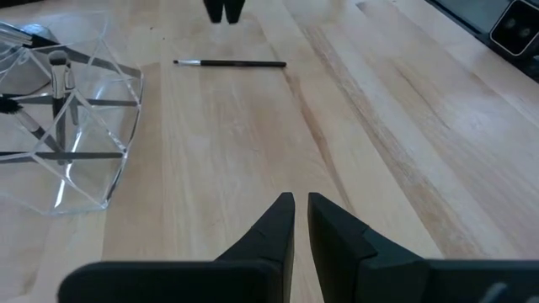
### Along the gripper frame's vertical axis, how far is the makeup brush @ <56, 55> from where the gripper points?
Up 56 mm.

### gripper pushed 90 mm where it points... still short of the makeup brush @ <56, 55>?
No.

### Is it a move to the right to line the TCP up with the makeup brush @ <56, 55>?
No.

